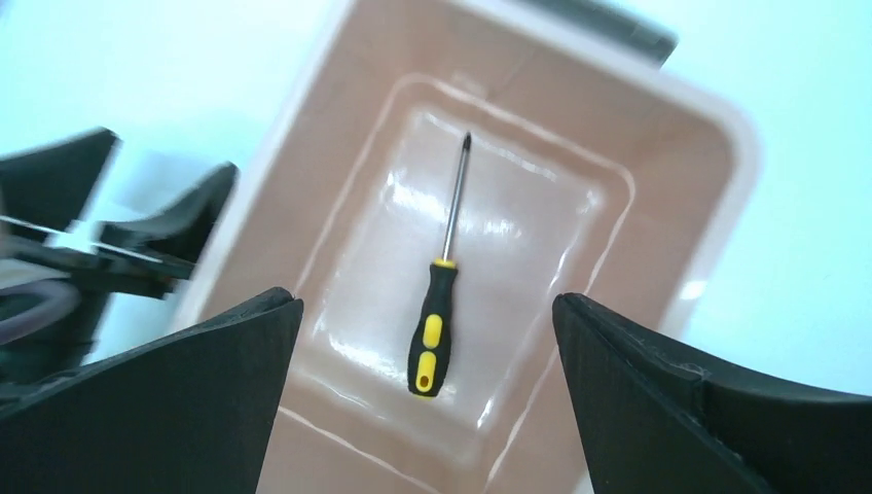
[request] Looking down the gripper's axis, how far ahead of the tips is the screwdriver at pixel (x=432, y=329) (mm)? Answer in JSON.
[reply] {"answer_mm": 78}
[request] Determine the left-right offset of the screwdriver at pixel (x=432, y=329) from the fingertips. Measure in mm. Answer in JSON. Positive means right.
[reply] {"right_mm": 2}
